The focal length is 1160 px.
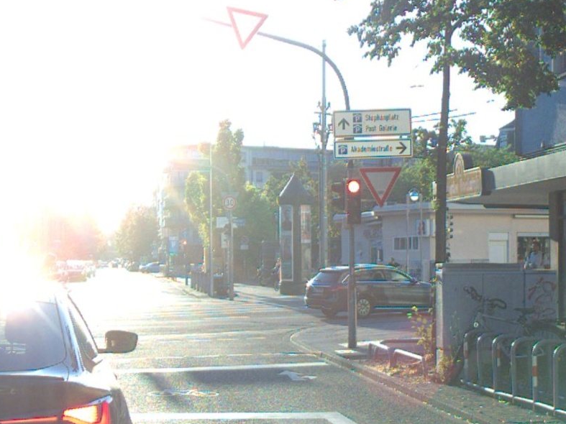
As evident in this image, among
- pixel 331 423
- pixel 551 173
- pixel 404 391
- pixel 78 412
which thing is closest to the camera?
pixel 78 412

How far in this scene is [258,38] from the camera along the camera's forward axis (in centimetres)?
2166

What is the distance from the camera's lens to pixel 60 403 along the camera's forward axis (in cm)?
467

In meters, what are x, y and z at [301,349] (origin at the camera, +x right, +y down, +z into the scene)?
(0.36, 2.54, 22.40)

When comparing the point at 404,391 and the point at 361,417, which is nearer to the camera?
the point at 361,417

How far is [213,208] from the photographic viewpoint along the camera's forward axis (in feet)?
185

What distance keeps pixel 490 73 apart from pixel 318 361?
18.6 feet

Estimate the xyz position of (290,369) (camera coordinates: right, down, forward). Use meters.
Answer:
(0.11, 2.32, 17.87)

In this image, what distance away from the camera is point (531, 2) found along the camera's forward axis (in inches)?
639

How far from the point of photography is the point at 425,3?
1576cm

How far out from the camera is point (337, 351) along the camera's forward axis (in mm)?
20829

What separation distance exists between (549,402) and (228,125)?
4827cm

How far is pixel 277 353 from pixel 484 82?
22.9 feet

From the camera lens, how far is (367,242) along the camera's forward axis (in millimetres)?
67355

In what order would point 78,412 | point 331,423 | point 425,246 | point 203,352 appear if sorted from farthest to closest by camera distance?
point 425,246 > point 203,352 > point 331,423 > point 78,412

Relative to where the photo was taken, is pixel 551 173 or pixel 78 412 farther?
pixel 551 173

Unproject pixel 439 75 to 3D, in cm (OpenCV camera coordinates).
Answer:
(215, -179, 1598)

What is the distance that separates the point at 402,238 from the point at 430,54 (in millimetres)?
42474

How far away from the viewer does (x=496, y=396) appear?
43.7ft

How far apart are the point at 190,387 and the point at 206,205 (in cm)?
4419

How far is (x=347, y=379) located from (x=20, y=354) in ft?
38.1

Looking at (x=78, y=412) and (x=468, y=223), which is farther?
(x=468, y=223)

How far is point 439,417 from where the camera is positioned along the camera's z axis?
12.1 metres
